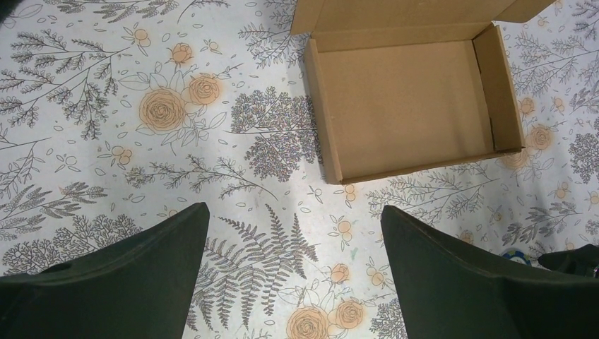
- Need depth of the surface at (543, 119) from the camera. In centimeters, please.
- It's 34.7 cm away.
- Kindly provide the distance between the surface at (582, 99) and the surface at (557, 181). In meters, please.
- approx 0.108 m
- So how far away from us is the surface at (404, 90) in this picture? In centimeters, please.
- Approximately 31.4 cm.
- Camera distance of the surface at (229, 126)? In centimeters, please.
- Roughly 27.9 cm.
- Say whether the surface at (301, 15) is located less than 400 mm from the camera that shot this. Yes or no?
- Yes.
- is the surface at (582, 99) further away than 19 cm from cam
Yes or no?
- Yes.
